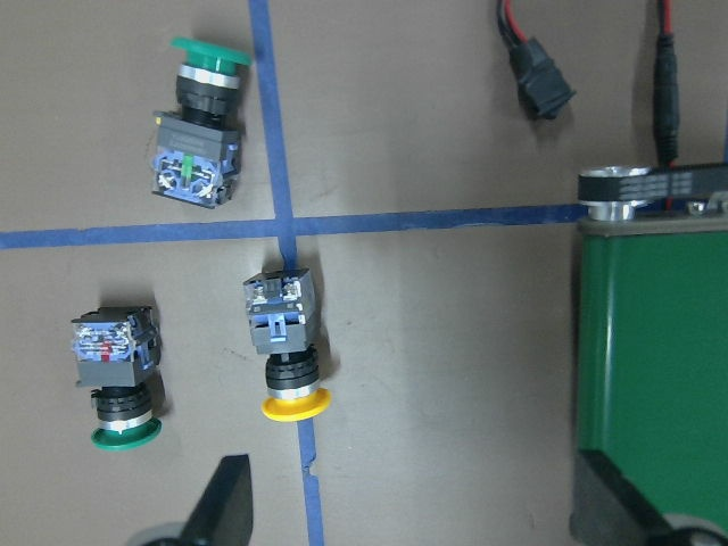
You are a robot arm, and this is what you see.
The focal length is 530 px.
> Identify the one closer to the camera: the point at (601, 515) or the point at (142, 40). Tell me briefly.
The point at (601, 515).
> Identify the one closer to the camera: the point at (73, 473) or the point at (372, 49). Tell me briefly.
The point at (372, 49).
> More than 50 centimetres between the camera and the point at (248, 77)? Answer yes or no.
No
> Need depth of the point at (50, 200) from the camera. Answer in cm. Tell me briefly.
I'd estimate 30.2 centimetres.
> How far does the point at (208, 312) lie from the point of view of this shot in cm? Tell me briefly.
Looks like 31.3 centimetres.
> I want to know how far the point at (73, 473) is from the point at (50, 200). Answer in cm. Tell me briefly.
Somewhere around 17.9 centimetres.
